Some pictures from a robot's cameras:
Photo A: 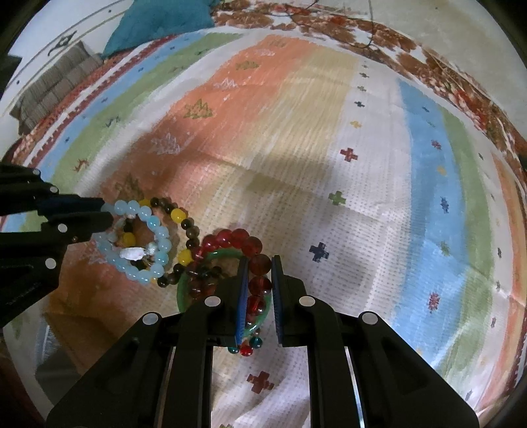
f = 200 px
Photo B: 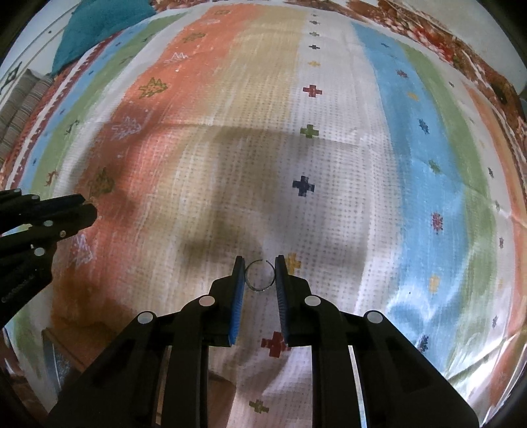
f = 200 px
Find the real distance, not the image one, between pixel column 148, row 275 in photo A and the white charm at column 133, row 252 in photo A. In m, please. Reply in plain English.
The distance is about 0.021 m.
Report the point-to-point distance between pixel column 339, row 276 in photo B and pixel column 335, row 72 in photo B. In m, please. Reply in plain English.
Straight line: 0.221 m.
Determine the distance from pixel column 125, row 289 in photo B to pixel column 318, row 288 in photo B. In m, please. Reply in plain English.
Roughly 0.147 m in a straight line.
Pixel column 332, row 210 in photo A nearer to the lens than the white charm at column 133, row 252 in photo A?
No
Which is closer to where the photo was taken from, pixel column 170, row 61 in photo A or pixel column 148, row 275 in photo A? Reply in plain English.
The nearer one is pixel column 148, row 275 in photo A.
